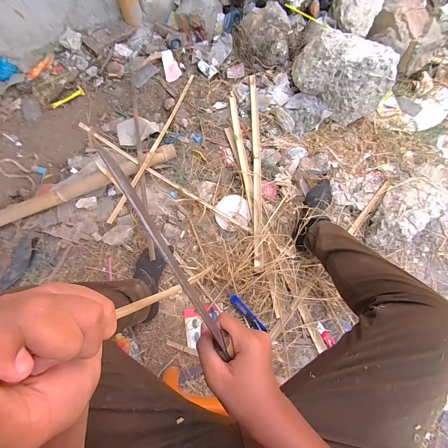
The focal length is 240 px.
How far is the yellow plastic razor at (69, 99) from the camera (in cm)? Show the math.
Edges: (51, 105), (83, 90)
Real size across the view ≈ 14.8 cm
Size in pixels = √((83 - 51)² + (105 - 90)²) = 35 px
Distance = focal length · real size / size in pixels = 240 · 14.8 / 35 = 101.5 cm
